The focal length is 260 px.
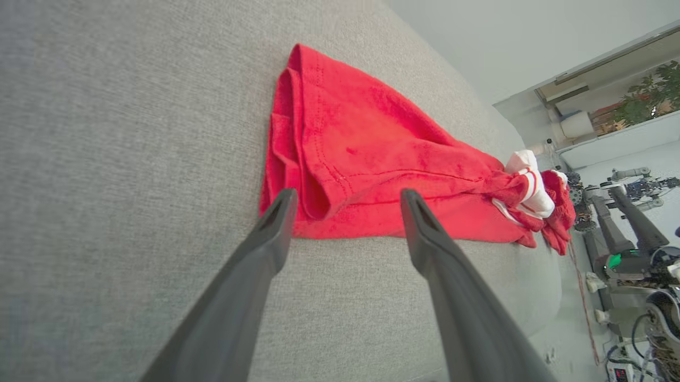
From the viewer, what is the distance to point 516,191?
29.6cm

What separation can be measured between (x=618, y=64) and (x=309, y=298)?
4.39 metres

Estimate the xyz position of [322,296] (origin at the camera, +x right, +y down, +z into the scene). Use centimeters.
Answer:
(-1.2, 7.5, 17.0)

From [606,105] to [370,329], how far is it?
4339mm

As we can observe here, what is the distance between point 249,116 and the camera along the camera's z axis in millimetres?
160

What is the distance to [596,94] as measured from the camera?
3038 millimetres

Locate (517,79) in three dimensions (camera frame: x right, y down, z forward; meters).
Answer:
(0.583, -0.342, 0.835)

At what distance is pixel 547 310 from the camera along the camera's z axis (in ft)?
1.55

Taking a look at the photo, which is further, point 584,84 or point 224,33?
point 584,84

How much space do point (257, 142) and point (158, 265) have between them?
3.24 inches

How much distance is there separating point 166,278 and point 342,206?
95 mm

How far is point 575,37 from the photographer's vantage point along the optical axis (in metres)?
0.69

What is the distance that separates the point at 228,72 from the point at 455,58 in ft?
2.64

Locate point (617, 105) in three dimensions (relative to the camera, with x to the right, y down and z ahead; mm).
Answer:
(3278, -924, 2891)

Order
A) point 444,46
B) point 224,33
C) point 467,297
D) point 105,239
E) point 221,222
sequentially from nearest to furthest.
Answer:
1. point 467,297
2. point 105,239
3. point 221,222
4. point 224,33
5. point 444,46

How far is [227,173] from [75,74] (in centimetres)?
8.0

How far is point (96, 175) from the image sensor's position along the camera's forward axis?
109mm

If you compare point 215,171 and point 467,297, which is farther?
point 215,171

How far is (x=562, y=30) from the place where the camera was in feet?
2.21

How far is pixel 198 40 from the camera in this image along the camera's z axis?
0.15 metres

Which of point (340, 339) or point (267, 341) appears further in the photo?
point (340, 339)

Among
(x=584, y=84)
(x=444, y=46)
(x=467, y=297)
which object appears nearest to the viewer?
(x=467, y=297)

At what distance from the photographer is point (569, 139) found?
310.5 centimetres
